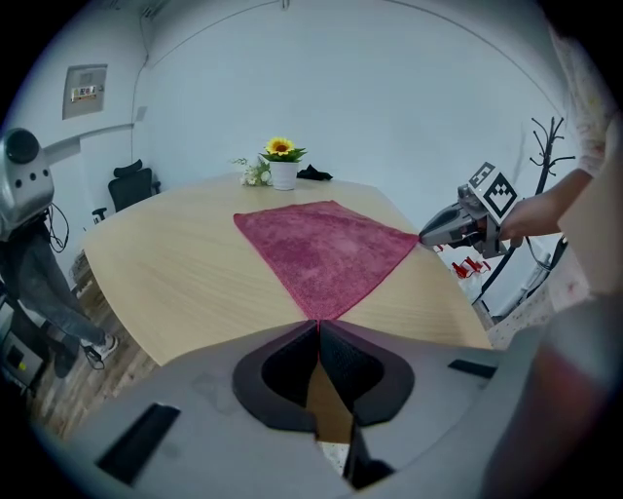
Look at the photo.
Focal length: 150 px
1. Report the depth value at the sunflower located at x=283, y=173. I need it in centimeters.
approximately 45.9 cm
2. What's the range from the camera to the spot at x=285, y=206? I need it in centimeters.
approximately 35.4 cm
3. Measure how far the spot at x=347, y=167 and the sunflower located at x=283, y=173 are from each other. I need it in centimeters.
approximately 53.6 cm
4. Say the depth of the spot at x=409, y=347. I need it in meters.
approximately 0.060 m
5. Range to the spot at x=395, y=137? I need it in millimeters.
approximately 658 mm
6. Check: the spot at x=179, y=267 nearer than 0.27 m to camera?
yes
